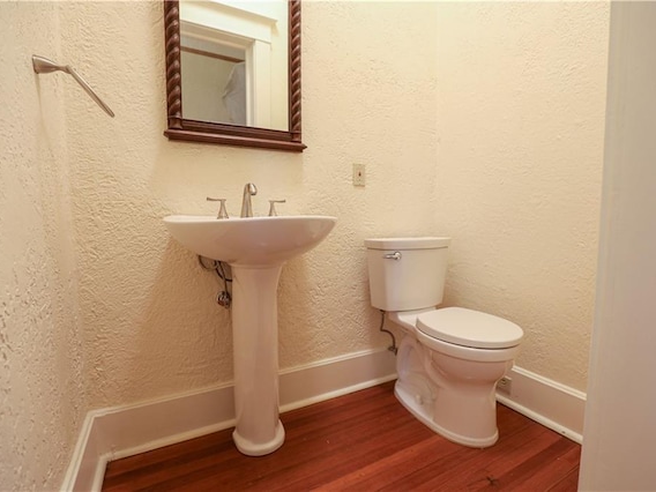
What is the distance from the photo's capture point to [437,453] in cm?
109

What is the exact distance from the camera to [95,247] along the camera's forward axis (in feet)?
3.43

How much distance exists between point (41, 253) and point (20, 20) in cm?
45

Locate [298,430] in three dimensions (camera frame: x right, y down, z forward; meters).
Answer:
(-0.11, 0.68, 1.22)

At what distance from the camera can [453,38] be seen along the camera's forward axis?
1545 mm

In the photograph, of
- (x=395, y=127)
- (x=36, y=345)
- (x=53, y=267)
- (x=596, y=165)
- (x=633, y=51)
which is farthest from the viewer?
(x=395, y=127)

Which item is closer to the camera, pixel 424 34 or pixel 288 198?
pixel 288 198

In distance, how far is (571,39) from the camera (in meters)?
1.12

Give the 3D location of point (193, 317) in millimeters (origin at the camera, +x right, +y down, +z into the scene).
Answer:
(-483, 256, 1197)

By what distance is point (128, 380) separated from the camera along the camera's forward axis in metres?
1.11

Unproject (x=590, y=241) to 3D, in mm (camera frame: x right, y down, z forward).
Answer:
(891, -14, 1087)

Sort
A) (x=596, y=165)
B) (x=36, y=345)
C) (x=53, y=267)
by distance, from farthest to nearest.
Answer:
(x=596, y=165), (x=53, y=267), (x=36, y=345)

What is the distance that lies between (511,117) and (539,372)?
103 centimetres

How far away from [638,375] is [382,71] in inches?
57.6

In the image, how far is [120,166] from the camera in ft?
3.49

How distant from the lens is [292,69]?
1276 mm

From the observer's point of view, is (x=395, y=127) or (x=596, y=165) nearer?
(x=596, y=165)

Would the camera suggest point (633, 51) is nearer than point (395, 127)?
Yes

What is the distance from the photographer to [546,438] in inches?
45.0

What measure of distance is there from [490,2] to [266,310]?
1.56 meters

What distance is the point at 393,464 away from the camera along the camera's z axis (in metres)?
1.04

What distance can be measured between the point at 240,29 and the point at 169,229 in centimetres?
80

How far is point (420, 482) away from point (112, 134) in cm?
142
